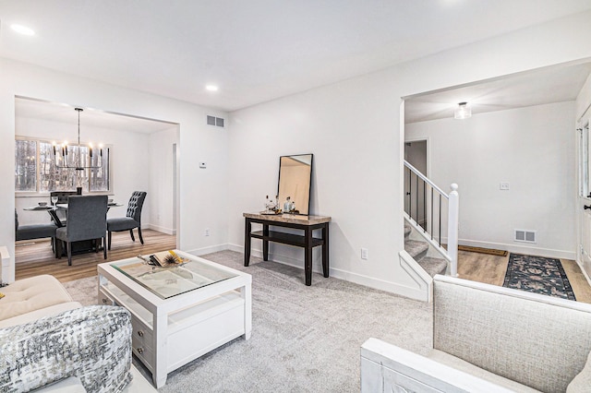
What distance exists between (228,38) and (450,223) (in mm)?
3165

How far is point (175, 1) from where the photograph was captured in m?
2.04

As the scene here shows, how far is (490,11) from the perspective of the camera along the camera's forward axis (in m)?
2.13

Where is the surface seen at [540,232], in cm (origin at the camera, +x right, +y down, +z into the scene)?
(393, 58, 460)

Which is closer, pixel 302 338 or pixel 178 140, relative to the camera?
pixel 302 338

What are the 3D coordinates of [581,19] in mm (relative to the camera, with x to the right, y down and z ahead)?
(2141, -1325, 2150)

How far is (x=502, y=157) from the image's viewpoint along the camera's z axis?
16.1 feet

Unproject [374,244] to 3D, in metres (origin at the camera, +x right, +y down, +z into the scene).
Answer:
(0.90, 0.54, 3.29)

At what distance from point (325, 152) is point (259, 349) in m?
2.47

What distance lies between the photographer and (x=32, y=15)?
2.20m

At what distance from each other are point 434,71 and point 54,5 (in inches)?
127

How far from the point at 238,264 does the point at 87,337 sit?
342cm

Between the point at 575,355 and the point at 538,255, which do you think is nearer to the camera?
the point at 575,355

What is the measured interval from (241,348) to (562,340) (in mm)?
1777

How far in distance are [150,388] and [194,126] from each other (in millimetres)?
4165

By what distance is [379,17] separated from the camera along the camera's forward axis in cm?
222

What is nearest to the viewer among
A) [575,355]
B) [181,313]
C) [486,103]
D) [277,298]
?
[575,355]

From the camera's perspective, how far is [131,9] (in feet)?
7.00

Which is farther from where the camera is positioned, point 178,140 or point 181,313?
point 178,140

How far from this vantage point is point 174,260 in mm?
2498

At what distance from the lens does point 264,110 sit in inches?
177

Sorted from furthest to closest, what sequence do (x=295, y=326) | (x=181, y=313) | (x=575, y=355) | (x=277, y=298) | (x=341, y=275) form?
(x=341, y=275)
(x=277, y=298)
(x=295, y=326)
(x=181, y=313)
(x=575, y=355)

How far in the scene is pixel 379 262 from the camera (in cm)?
325
